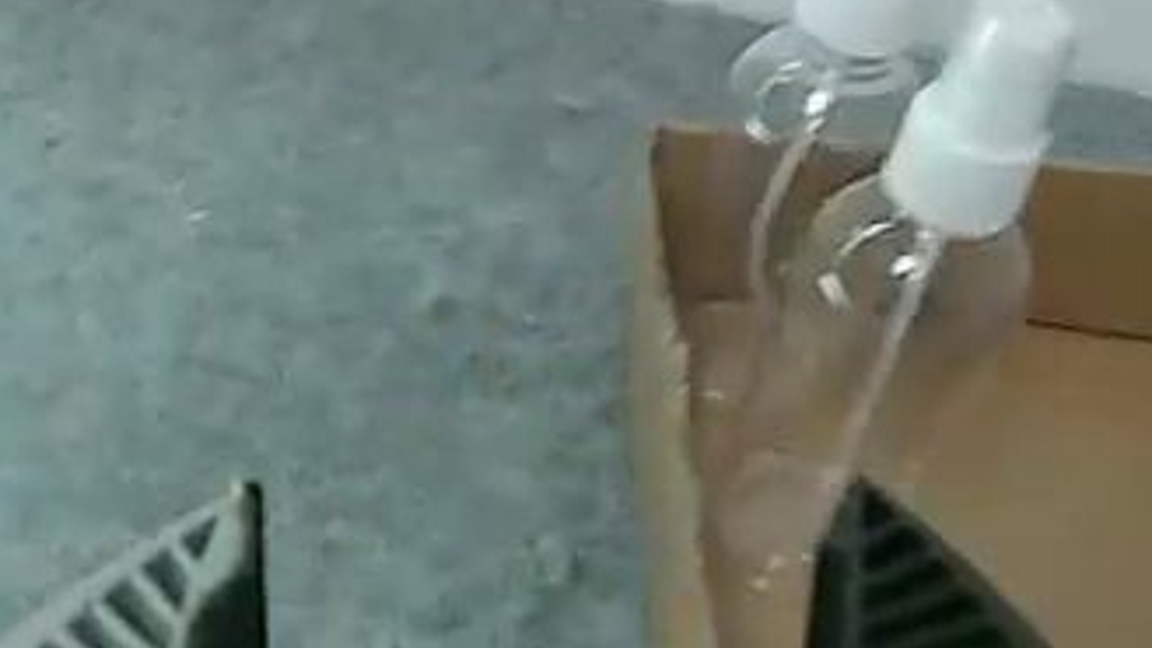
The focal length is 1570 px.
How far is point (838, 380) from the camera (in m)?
0.311
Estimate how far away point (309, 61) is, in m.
0.473
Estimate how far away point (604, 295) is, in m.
0.411
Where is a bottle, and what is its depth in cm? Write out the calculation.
Position in the image: (908, 267)
Edge pixels: (784, 256), (975, 380)
Size in the image = √((975 - 784)² + (380 - 256)²) = 228 px
True size ≈ 4.5 cm
Distance = focal length × true size / size in the image = 1570 × 4.5 / 228 = 31.0 cm
